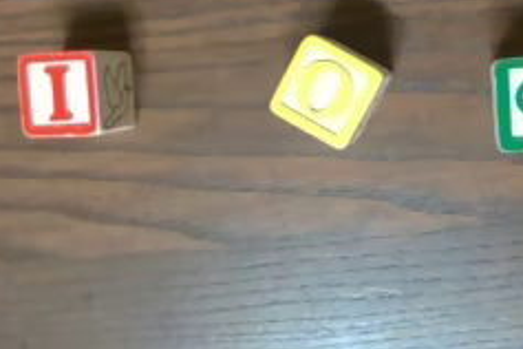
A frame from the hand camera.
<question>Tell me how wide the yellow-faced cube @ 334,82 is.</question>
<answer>around 3.1cm</answer>
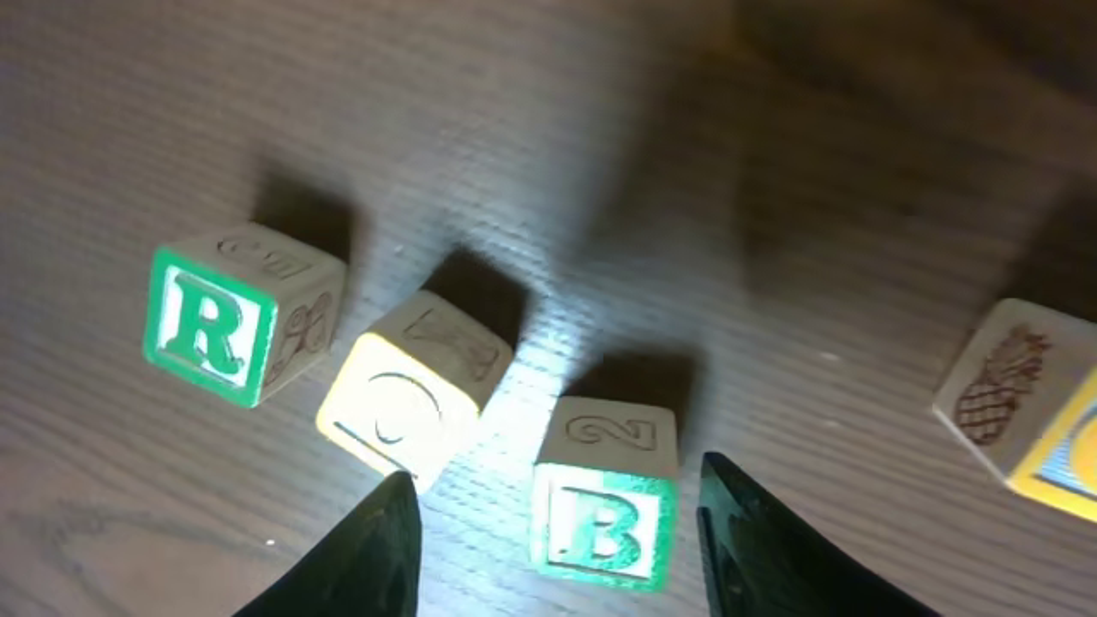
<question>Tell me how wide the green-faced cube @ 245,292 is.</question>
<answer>around 4.2cm</answer>
